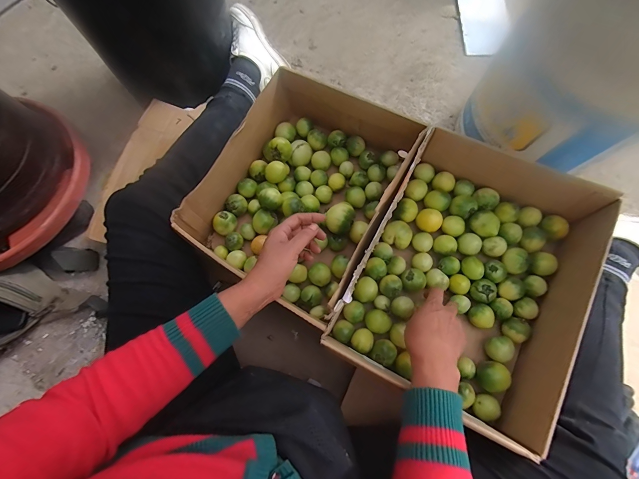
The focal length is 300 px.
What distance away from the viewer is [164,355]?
1.070ft

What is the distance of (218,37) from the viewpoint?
1.907 ft

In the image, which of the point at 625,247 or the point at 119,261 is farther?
the point at 625,247

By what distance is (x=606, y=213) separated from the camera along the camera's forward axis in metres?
0.414

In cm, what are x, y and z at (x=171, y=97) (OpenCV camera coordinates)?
(-31.4, -30.2, 64.5)

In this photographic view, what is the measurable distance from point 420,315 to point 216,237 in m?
0.364

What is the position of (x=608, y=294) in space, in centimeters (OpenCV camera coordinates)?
(42.8, 8.1, 44.9)

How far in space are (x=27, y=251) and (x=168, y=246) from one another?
29.4cm

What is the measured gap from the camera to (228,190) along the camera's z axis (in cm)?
52.0

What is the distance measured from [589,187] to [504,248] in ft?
0.429

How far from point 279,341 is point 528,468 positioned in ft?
1.193

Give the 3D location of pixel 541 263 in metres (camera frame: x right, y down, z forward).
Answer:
(0.333, 0.036, 0.456)

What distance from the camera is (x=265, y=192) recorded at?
49.2 centimetres

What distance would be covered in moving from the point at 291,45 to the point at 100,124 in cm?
50.1

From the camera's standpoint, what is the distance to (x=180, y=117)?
23.43 inches

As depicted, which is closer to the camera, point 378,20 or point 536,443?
point 536,443

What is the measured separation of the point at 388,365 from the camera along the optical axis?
43.8cm

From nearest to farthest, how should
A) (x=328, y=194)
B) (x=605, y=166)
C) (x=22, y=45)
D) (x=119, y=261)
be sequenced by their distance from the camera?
(x=119, y=261) → (x=328, y=194) → (x=605, y=166) → (x=22, y=45)

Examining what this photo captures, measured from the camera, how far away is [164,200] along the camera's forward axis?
436mm

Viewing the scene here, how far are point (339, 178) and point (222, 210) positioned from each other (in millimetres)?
210

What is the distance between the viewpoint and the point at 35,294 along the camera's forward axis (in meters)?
0.532

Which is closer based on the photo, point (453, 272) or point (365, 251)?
point (365, 251)

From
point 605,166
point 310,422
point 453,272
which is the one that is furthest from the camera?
point 605,166
